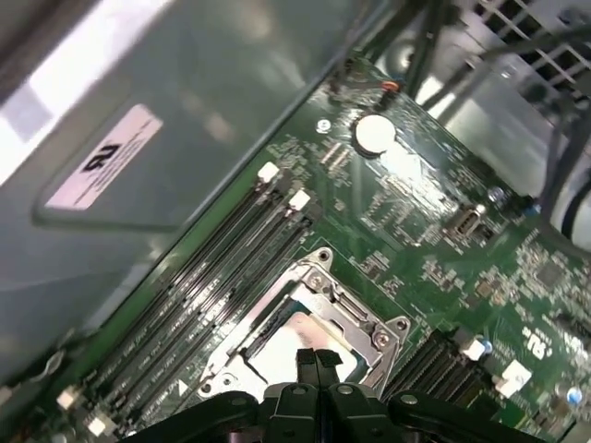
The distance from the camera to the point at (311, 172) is twenty centimetres.
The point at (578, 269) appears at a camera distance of twenty centimetres.
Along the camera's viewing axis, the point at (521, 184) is twenty-one centimetres out.
